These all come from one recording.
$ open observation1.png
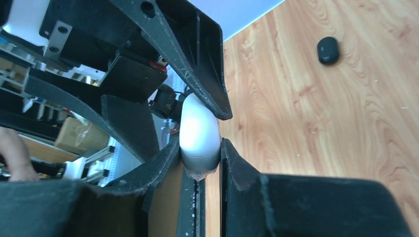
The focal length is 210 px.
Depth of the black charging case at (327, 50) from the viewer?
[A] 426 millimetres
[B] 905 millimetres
[A]
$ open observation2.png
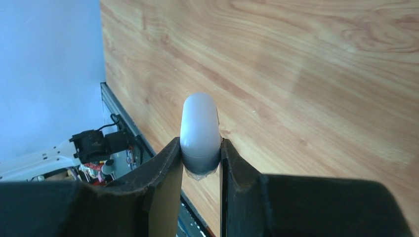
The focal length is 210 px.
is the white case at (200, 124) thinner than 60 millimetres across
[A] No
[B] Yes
[B]
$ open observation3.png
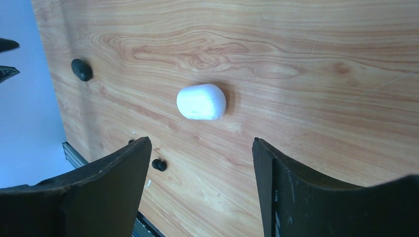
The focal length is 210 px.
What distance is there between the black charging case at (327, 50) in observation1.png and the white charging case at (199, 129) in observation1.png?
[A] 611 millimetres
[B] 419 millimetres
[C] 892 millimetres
[B]
